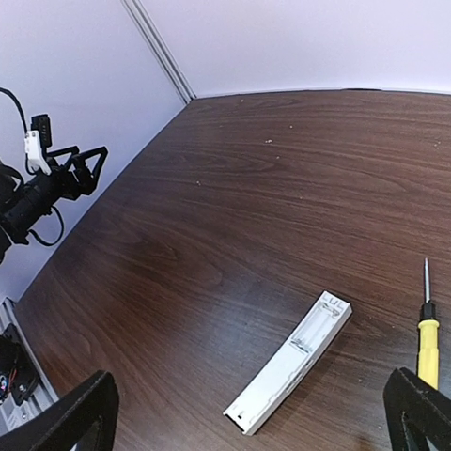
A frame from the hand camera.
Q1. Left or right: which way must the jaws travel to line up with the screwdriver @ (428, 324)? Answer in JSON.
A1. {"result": "right"}

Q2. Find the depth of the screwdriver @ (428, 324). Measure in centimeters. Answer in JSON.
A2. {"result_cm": 23.5}

